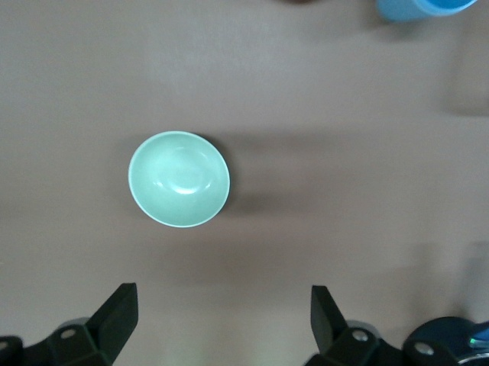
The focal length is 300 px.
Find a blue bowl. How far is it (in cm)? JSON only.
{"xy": [179, 173], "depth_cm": 43.7}
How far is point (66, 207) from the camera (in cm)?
46.0
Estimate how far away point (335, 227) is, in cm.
47.4
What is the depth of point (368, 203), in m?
0.46
